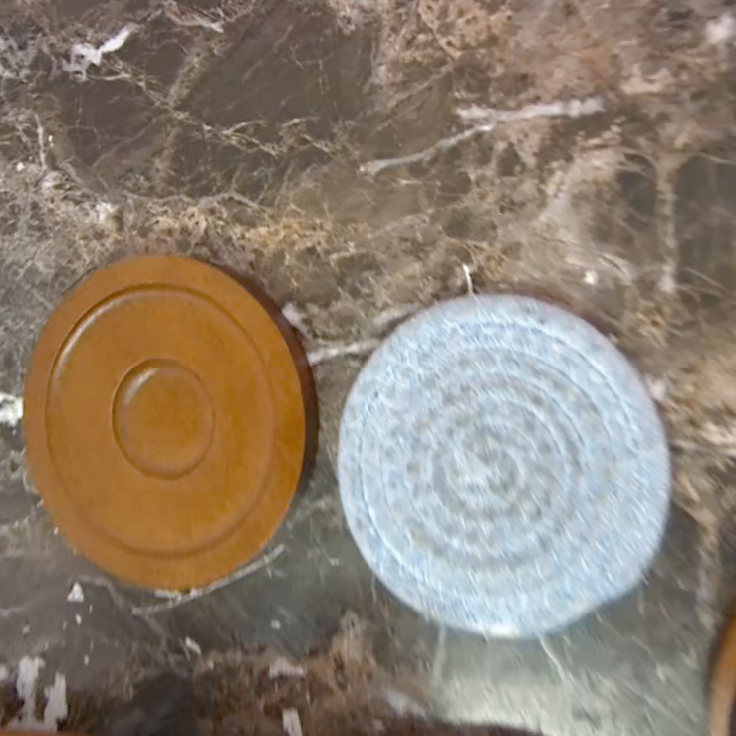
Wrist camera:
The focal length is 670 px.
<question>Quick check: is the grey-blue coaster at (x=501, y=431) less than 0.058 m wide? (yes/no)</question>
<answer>No.</answer>
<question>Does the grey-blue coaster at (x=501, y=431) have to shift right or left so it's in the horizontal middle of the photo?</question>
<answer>Left.</answer>
